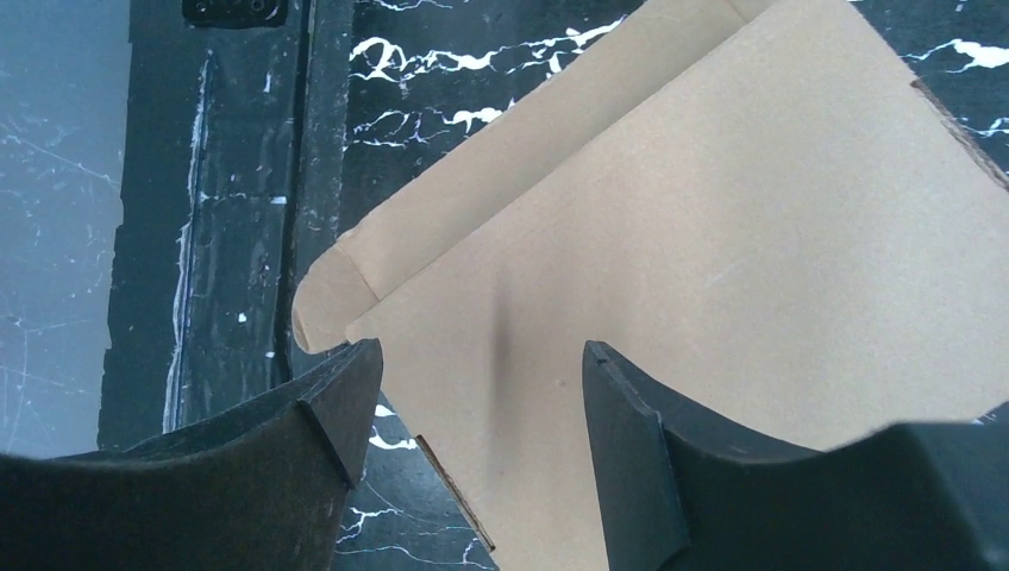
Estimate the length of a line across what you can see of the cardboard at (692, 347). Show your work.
Physical size ≈ 25.4 cm
Endpoints: (471, 512), (968, 144)
Size in pixels = sqrt((968 - 471)^2 + (512 - 144)^2) = 618 px
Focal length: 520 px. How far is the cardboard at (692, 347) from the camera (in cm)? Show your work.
Depth = focal length * physical size / size in pixels = 520 * 25.4 / 618 = 21.4 cm
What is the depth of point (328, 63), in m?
0.32
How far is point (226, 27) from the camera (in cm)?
33.4
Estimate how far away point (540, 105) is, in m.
0.29
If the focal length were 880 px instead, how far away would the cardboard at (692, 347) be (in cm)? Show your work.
Depth = focal length * physical size / size in pixels = 880 * 25.4 / 618 = 36.2 cm
